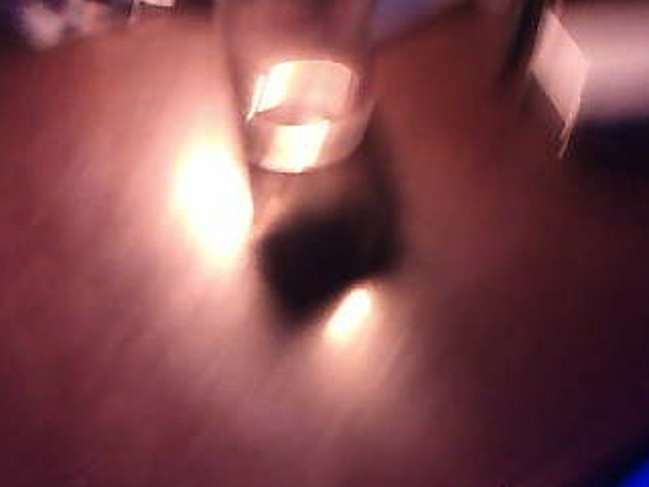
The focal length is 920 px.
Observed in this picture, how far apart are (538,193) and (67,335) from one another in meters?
0.219

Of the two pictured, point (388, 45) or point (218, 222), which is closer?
point (218, 222)

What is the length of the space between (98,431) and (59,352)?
0.045m

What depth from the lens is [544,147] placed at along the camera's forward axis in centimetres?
46.7

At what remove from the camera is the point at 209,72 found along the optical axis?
0.541 m

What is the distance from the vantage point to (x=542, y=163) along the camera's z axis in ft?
1.494

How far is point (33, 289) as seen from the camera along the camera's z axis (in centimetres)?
40.0

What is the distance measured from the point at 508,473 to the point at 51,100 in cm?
33.5

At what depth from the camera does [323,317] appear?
14.80 inches

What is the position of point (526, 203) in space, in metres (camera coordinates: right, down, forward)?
(0.095, -0.019, 0.428)

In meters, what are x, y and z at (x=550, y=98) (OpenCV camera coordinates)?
(0.125, -0.080, 0.499)

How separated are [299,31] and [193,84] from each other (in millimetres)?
116

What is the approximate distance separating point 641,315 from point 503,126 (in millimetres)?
153

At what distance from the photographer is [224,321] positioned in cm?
37.7

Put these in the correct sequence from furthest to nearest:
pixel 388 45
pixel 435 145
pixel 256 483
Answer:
pixel 388 45 > pixel 435 145 > pixel 256 483

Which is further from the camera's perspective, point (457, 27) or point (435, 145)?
point (457, 27)

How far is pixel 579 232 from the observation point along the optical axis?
41.0 centimetres

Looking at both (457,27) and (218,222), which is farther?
(457,27)

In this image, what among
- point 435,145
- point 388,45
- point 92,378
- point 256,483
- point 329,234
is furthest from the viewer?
point 388,45

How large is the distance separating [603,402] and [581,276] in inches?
2.77

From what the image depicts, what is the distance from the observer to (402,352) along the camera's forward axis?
0.358m

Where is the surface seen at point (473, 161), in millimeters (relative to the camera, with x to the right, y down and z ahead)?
(75, -41, 458)

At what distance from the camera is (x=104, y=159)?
47.3 centimetres
